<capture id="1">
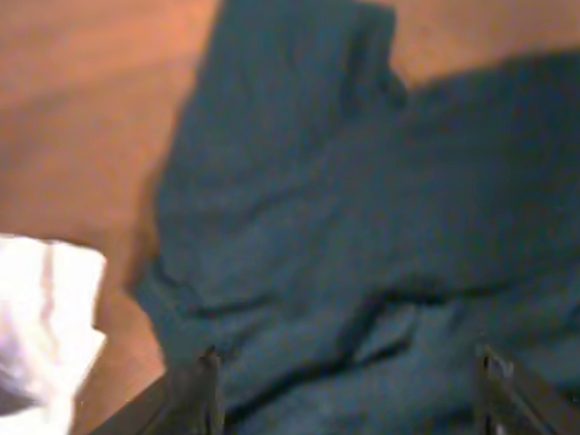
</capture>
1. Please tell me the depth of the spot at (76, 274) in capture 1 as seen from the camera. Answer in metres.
The spot at (76, 274) in capture 1 sits about 0.298 m away.
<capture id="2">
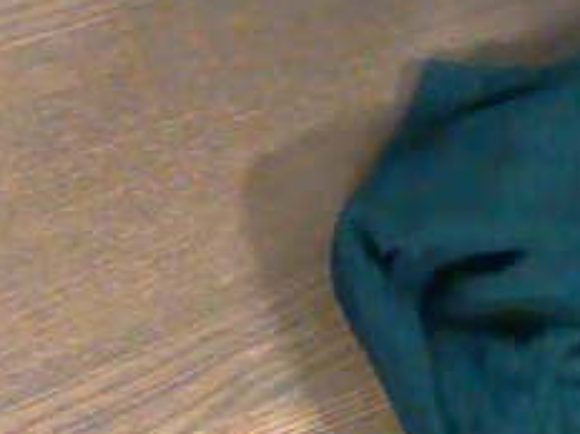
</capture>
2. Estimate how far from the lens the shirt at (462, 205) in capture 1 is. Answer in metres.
0.300 m or so.
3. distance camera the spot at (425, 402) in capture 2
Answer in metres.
Approximately 0.321 m.
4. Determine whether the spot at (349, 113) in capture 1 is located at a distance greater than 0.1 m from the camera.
Yes
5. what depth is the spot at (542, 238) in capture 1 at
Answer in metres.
0.293 m or so.
